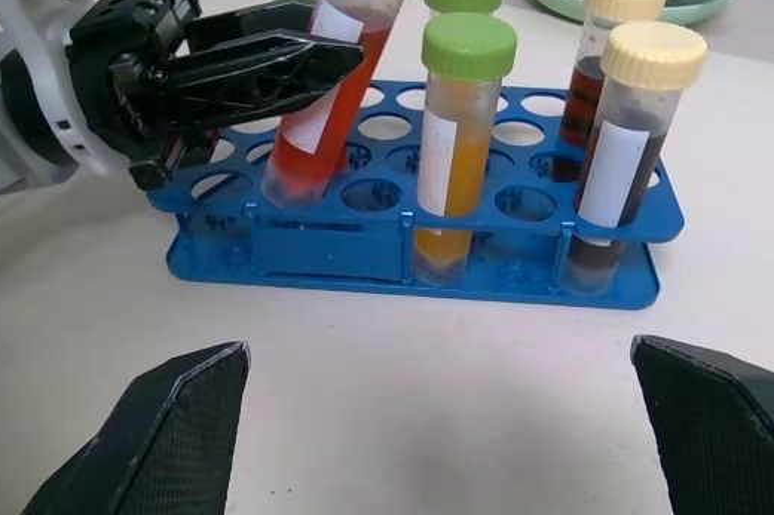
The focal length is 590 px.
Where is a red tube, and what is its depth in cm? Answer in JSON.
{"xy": [324, 100], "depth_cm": 22.3}
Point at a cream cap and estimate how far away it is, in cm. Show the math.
Pixel: (654, 57)
Endpoints: (605, 48), (705, 63)
Size in pixels = sqrt((705 - 605)^2 + (63 - 48)^2) = 101 px
Real size ≈ 3.4 cm
Depth = focal length * real size / size in pixels = 590 * 3.4 / 101 = 19.9 cm
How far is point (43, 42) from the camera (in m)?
0.198
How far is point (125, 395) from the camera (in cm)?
7.2
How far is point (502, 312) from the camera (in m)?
0.276
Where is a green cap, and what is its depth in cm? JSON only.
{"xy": [468, 48], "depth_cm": 19.9}
